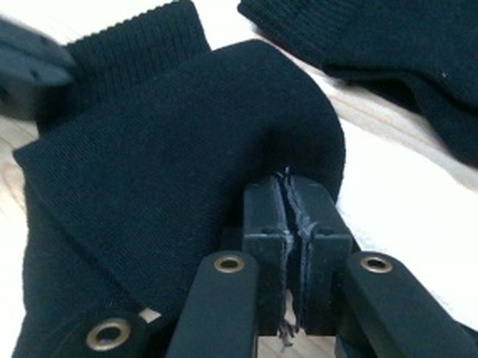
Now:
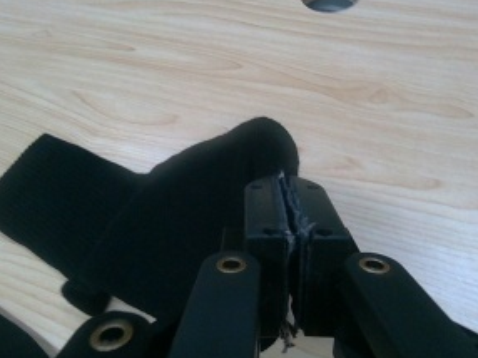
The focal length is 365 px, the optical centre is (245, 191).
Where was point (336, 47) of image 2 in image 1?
out of view
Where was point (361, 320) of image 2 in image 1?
on the gripper
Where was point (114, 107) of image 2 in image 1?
out of view
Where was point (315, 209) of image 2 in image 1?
on the gripper
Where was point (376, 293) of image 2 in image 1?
on the gripper
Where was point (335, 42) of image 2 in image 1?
out of view
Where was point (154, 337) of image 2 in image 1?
on the gripper
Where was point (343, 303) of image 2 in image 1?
on the gripper
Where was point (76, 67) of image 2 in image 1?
out of view
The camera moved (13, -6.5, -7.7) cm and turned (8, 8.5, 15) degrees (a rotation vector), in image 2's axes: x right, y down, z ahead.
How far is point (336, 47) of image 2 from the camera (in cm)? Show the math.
In image 1: out of view, so can't triangulate
Estimated depth ≈ 27.7 cm
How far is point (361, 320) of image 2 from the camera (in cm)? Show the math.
In image 1: it moves with the camera, so can't triangulate
Estimated depth ≈ 6.3 cm
